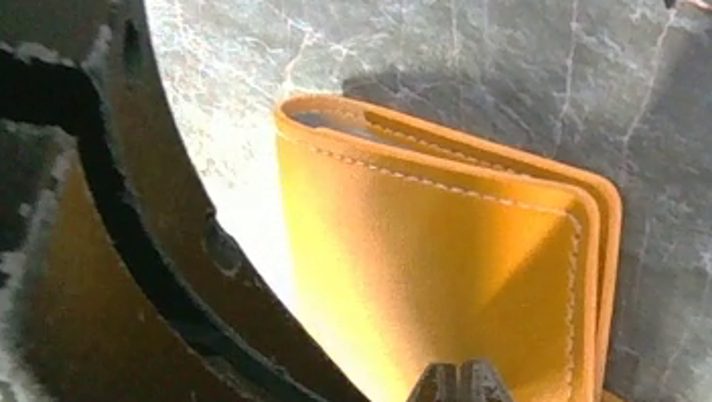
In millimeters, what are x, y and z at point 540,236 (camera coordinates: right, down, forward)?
(29, 6, 136)

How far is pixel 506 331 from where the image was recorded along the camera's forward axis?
143 millimetres

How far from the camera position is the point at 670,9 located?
0.121 metres

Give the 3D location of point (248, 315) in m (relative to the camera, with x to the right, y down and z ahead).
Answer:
(-0.014, 0.015, 0.119)

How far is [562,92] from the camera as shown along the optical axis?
0.140 metres

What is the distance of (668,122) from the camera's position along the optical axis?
127 mm

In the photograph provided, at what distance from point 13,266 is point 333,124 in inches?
4.26

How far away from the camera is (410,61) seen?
0.164 meters

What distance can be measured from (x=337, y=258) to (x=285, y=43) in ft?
0.166

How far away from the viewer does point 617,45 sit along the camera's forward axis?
129 mm

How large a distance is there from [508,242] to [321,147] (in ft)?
0.146

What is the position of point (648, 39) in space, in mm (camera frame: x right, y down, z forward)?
(43, -23, 125)

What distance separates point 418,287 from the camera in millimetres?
155

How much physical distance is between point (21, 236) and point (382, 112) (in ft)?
0.347

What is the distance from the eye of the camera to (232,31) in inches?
8.05

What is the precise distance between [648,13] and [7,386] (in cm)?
9.7

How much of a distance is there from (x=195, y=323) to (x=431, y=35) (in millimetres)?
74

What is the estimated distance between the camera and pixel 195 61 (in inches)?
8.65
